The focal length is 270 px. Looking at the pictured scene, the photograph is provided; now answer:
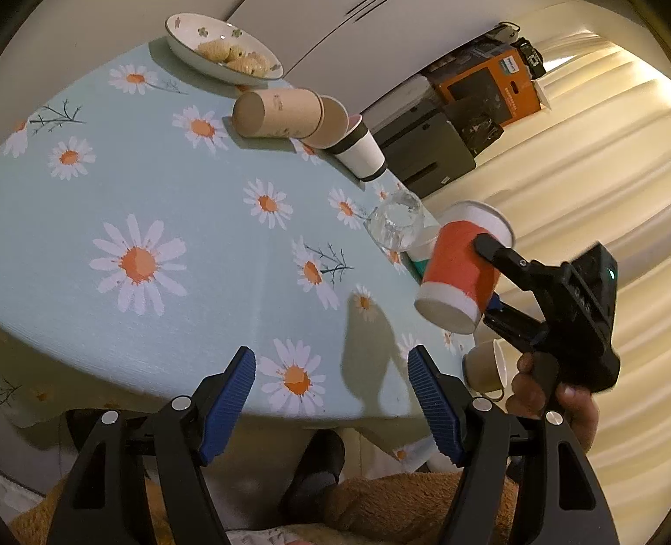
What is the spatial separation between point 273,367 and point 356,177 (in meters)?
0.332

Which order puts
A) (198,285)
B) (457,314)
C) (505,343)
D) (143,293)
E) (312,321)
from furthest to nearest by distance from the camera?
(505,343) > (312,321) > (457,314) > (198,285) > (143,293)

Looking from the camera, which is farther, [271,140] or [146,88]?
[271,140]

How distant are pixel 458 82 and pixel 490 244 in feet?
4.464

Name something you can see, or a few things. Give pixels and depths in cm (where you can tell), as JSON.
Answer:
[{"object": "daisy tablecloth", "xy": [158, 200], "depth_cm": 15.2}, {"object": "glass", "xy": [396, 222]}, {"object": "small beige cup", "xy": [487, 368], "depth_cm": 39.6}]

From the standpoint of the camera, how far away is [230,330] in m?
0.160

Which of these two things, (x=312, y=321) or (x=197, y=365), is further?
(x=312, y=321)

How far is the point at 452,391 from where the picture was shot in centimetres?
8.1

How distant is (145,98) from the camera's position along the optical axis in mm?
163

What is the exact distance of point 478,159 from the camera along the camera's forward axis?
120.7 centimetres

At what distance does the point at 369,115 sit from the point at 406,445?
1.635 meters

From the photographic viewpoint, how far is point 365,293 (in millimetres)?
293

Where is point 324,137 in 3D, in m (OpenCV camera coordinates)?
(-0.015, -0.181, 0.329)

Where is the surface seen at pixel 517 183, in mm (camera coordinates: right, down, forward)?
(892, -444, 1047)

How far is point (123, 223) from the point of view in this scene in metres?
0.127

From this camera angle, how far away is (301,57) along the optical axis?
3.702ft

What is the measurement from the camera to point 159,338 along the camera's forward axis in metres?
0.123

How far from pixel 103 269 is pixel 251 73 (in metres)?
0.296
